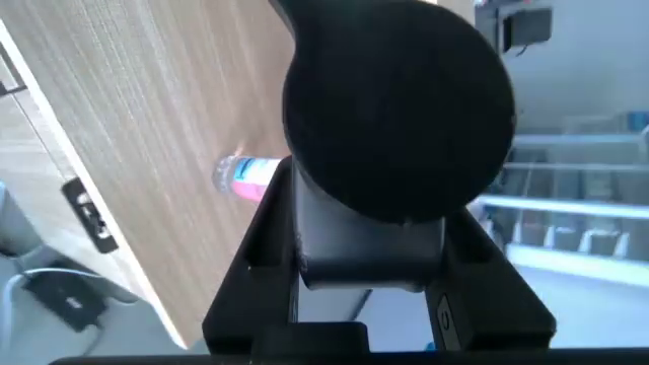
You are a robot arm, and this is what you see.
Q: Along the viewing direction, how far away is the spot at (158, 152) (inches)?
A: The camera is 15.5in from the spot at (158, 152).
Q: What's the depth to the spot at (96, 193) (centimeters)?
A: 34.4cm, roughly.
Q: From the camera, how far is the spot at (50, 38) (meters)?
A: Somewhere near 0.303m.
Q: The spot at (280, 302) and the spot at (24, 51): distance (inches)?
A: My estimate is 14.3in.
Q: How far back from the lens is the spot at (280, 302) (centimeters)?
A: Estimated at 7.4cm.
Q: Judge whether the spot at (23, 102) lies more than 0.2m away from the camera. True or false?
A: true
